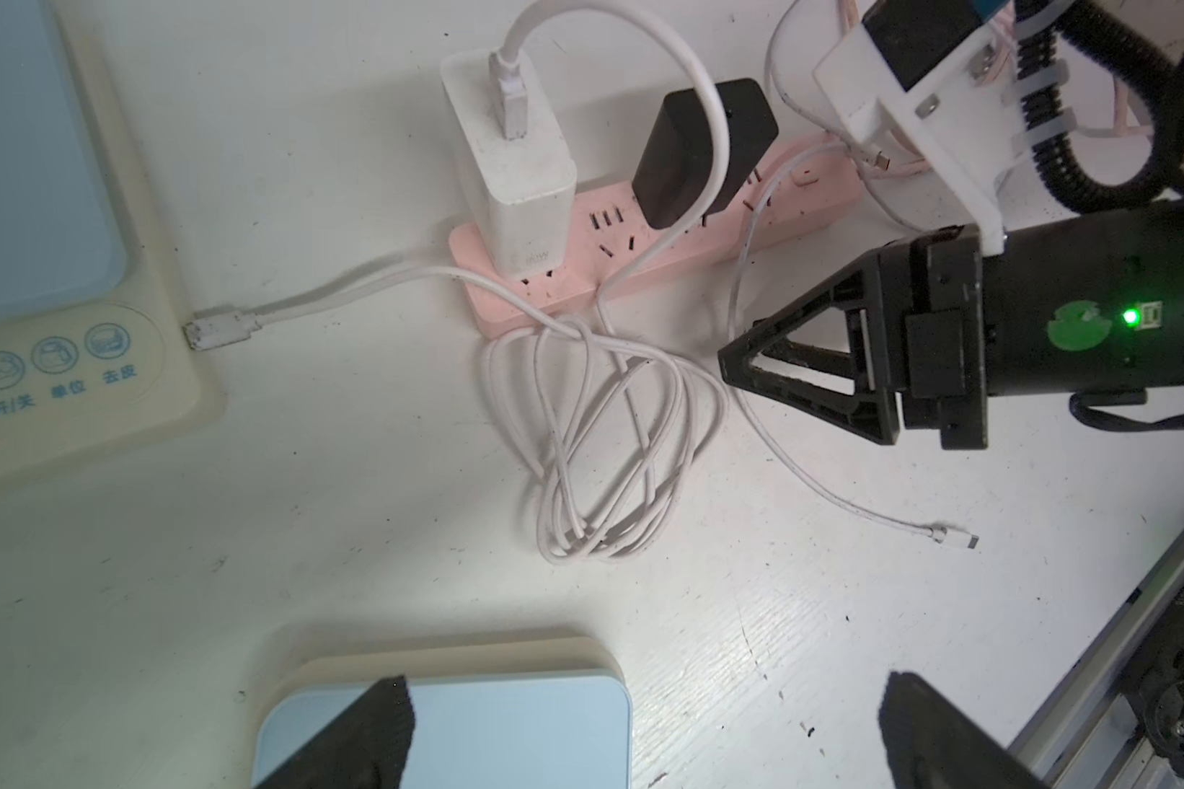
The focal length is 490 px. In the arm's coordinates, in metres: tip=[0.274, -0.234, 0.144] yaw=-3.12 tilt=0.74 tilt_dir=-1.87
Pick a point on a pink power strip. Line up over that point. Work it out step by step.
Pink power strip: at (608, 239)
Going straight down, the gripper lands at: (568, 614)
Gap right in the picture ≈ 0.009 m
Gap up in the picture ≈ 0.161 m
Picture right, in the arm's axes = (cos(yaw), sin(yaw)) = (cos(-3.12), sin(-3.12)) = (-1.000, -0.022)
Picture up, in the arm's axes = (-sin(yaw), cos(yaw)) = (0.022, -1.000)
Move = gap right * picture right + gap up * picture up = 0.009 * (-1.000, -0.022) + 0.161 * (0.022, -1.000) = (-0.005, -0.161) m
Goal = tip + move = (0.274, -0.234) + (-0.005, -0.161) = (0.269, -0.395) m
Distance to move = sqrt((-0.005)^2 + (-0.161)^2) = 0.161 m
Lined up before moving (within 0.02 m)? 0.161 >= 0.02, so no
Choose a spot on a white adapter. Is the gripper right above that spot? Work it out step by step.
White adapter: at (516, 175)
Going straight down, the gripper lands at: (568, 614)
Gap right in the picture ≈ -0.032 m
Gap up in the picture ≈ 0.142 m
Picture right, in the arm's axes = (cos(yaw), sin(yaw)) = (cos(-3.12), sin(-3.12)) = (-1.000, -0.022)
Picture up, in the arm's axes = (-sin(yaw), cos(yaw)) = (0.022, -1.000)
Move = gap right * picture right + gap up * picture up = -0.032 * (-1.000, -0.022) + 0.142 * (0.022, -1.000) = (0.035, -0.141) m
Goal = tip + move = (0.274, -0.234) + (0.035, -0.141) = (0.309, -0.375) m
Distance to move = sqrt(0.035^2 + (-0.141)^2) = 0.145 m
Lined up (within 0.02 m)? 0.145 >= 0.02, so no
